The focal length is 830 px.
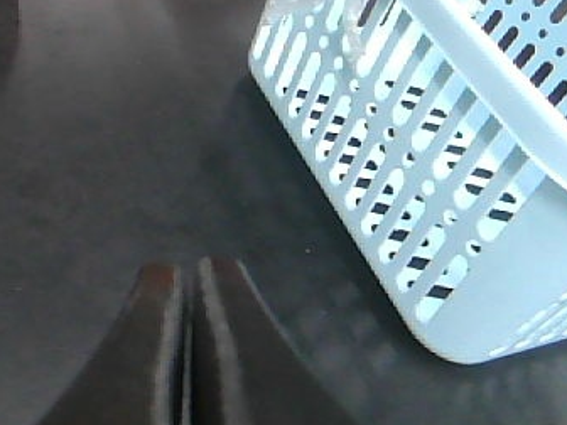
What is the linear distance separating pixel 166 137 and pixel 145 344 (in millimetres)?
369

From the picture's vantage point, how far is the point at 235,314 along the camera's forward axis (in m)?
0.100

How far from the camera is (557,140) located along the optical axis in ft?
0.994

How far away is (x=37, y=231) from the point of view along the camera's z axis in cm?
38.2

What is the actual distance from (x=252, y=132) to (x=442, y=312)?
0.152 m

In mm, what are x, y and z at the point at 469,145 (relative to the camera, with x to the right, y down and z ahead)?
(73, -27, 340)

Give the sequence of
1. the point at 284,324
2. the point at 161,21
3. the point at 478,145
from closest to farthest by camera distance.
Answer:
the point at 478,145, the point at 284,324, the point at 161,21

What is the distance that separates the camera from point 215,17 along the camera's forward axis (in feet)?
1.793

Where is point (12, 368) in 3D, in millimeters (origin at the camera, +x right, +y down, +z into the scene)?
(-108, 62, 335)

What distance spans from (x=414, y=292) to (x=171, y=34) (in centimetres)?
22.5

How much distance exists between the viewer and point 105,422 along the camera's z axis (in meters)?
0.078

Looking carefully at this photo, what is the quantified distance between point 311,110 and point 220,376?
0.370 metres

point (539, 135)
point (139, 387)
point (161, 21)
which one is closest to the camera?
point (139, 387)

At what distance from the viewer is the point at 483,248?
368mm

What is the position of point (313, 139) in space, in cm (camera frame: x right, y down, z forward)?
(1.6, -4.0, 45.3)

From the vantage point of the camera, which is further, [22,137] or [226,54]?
[226,54]

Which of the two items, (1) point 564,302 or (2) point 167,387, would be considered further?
(1) point 564,302

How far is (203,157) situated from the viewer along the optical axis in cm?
45.4

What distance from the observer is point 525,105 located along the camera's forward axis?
1.018 feet

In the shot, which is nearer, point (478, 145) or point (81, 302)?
point (478, 145)

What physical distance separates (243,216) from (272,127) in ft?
0.251

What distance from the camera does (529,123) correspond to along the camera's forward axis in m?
0.309

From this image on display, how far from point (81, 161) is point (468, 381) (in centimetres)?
21.6
